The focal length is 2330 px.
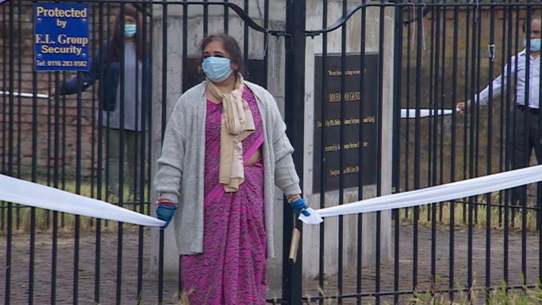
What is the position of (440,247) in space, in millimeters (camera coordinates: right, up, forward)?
(1406, -787, 19312)

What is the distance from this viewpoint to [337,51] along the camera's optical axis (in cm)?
1559

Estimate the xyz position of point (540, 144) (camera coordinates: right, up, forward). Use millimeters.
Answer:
(1699, 52, 14680)

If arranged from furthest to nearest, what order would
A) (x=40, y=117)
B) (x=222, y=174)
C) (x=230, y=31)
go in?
(x=40, y=117), (x=230, y=31), (x=222, y=174)

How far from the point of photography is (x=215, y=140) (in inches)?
457

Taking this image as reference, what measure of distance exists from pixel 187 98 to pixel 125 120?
8.19m

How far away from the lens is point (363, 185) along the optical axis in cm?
1605

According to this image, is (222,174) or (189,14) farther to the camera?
(189,14)

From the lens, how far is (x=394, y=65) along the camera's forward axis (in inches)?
784

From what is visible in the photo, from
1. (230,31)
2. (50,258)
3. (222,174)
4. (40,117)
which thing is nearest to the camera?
(222,174)

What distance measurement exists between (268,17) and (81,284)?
2607 millimetres

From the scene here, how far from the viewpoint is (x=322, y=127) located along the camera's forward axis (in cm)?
1323

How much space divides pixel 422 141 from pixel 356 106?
35.6ft

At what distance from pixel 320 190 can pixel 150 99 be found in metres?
2.18

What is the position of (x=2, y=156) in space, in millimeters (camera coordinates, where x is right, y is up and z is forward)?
(-2072, -30, 17984)

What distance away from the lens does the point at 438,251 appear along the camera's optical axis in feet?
61.8

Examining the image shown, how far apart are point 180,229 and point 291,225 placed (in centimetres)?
132

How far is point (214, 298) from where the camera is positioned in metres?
11.6

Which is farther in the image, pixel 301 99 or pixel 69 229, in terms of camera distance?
pixel 69 229

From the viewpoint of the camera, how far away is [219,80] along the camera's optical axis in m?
11.6

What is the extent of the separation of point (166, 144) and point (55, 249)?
131 cm

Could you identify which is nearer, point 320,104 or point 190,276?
point 190,276

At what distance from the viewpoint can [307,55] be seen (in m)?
15.0
